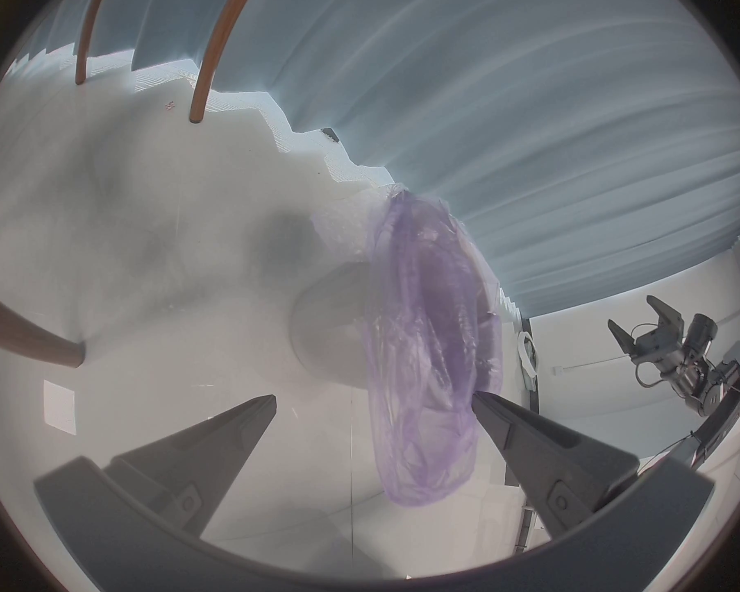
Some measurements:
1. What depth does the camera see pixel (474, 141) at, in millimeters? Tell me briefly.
The depth is 424 millimetres.
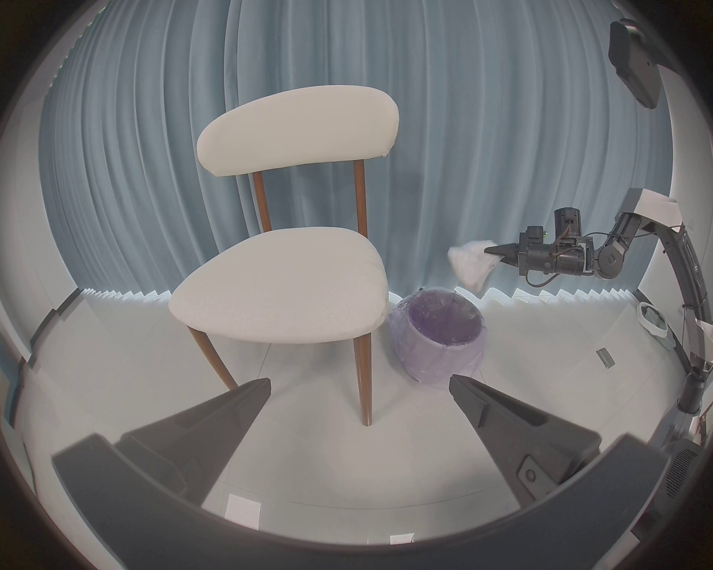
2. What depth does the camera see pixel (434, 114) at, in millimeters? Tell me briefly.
The depth is 451 millimetres.
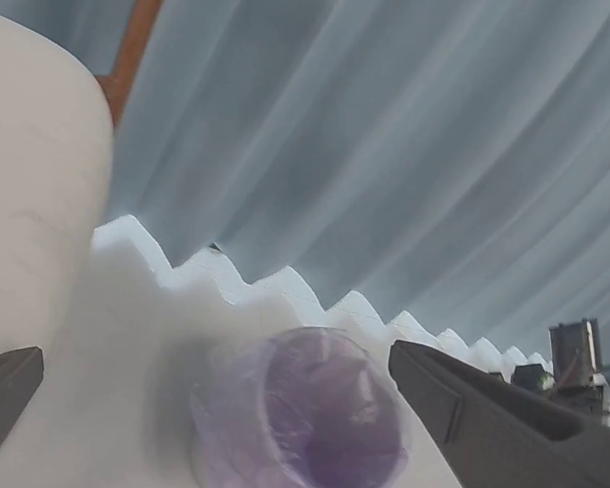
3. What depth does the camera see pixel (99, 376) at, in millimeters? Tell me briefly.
The depth is 512 millimetres.
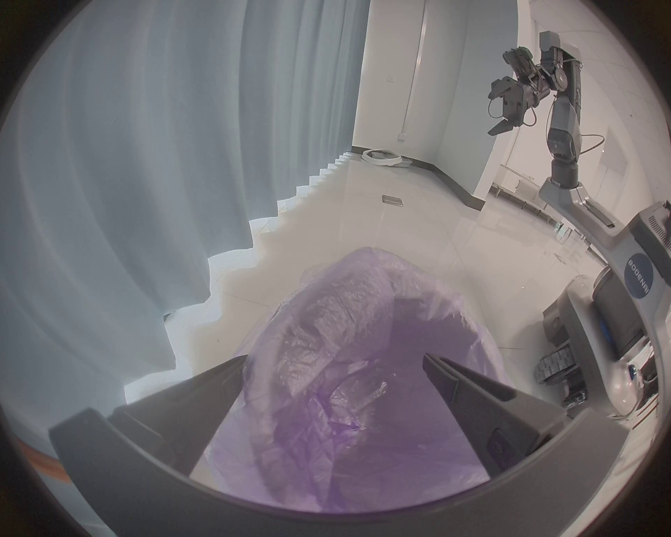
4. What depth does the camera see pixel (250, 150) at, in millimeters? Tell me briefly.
The depth is 452 millimetres.
